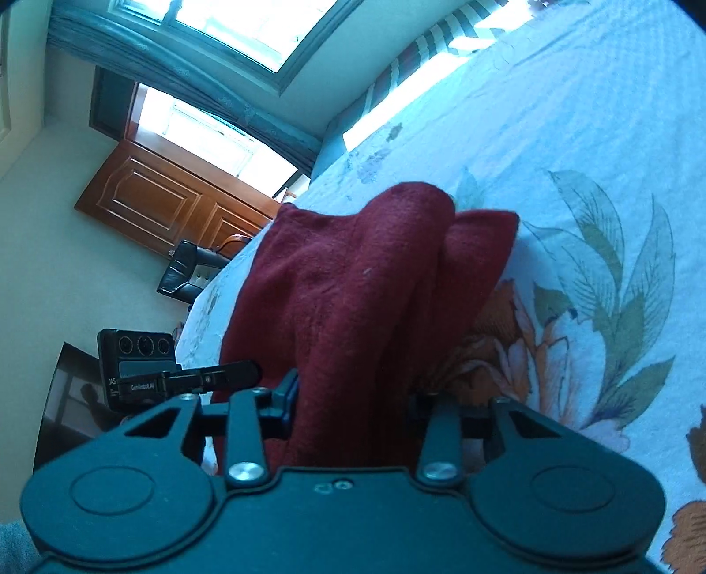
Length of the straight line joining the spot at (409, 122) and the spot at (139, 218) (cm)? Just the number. 248
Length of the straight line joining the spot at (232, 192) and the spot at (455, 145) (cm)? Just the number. 274
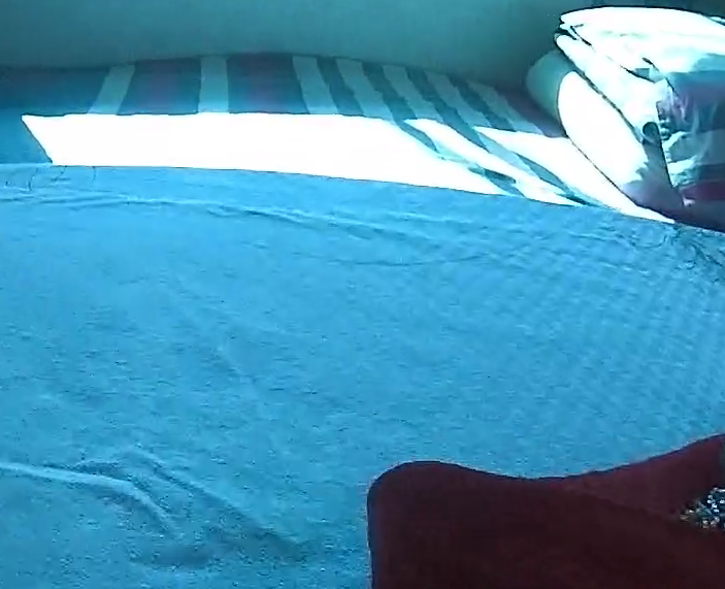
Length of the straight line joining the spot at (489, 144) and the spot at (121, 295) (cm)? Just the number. 118
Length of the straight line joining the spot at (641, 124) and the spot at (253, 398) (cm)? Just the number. 121
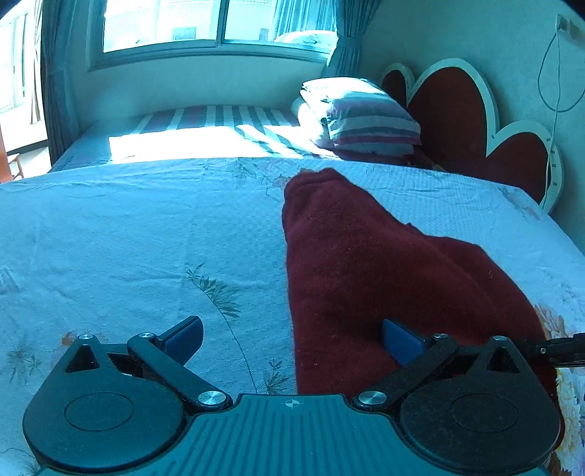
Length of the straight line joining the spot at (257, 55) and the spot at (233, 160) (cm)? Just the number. 147
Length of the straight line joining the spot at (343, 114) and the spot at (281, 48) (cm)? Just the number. 83
